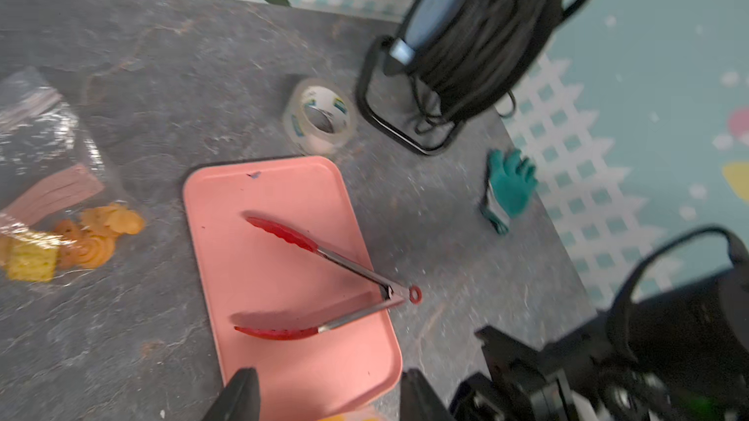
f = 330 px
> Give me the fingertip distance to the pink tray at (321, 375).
About 0.325 metres straight-line.
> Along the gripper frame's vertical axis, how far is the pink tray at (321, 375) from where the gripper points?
Move 0.258 metres down.
